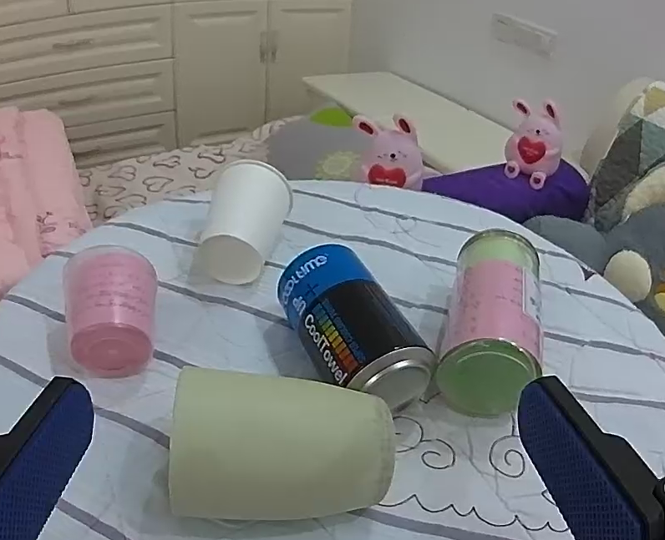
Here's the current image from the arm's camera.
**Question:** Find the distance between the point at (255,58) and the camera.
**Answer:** 195.2 cm

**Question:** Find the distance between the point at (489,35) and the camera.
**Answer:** 143.3 cm

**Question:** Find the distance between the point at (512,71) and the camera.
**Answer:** 139.8 cm

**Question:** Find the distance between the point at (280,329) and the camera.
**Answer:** 36.6 cm

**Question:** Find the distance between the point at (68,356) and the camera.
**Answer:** 31.8 cm

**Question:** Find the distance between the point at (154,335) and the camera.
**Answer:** 34.7 cm

